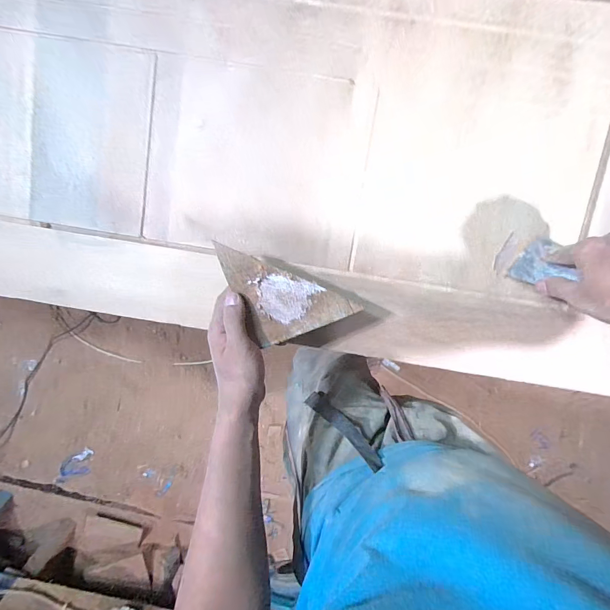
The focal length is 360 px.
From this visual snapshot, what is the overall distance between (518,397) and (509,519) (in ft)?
4.671

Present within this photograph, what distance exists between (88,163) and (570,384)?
71.2 cm

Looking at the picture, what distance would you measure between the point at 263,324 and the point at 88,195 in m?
0.311

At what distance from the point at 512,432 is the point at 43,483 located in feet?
6.255

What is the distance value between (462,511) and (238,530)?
0.220 m

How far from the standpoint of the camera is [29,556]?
51.36 inches

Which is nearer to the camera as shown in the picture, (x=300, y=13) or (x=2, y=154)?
(x=300, y=13)

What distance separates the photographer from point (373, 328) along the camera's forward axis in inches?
19.03

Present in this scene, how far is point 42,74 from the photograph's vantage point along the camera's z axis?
47.0 cm

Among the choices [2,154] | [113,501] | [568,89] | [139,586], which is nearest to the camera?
[568,89]

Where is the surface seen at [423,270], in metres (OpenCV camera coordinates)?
(0.157, -0.046, 0.479)

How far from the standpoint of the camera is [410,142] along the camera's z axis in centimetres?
45.4

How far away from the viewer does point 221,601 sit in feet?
1.143

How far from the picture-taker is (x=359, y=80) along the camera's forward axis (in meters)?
0.449

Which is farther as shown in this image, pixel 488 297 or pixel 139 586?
pixel 139 586

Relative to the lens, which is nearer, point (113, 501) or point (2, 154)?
point (2, 154)

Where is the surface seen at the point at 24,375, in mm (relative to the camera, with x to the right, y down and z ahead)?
(-1091, 275, 1410)

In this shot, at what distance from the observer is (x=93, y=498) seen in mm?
1448

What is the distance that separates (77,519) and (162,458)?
37.5cm

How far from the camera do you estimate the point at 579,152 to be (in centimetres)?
44.9

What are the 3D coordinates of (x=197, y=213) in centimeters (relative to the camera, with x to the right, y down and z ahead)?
(-14.4, -12.3, 48.4)

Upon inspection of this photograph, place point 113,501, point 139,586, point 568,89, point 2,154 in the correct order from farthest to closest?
point 113,501, point 139,586, point 2,154, point 568,89

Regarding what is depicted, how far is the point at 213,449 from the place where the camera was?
0.384m
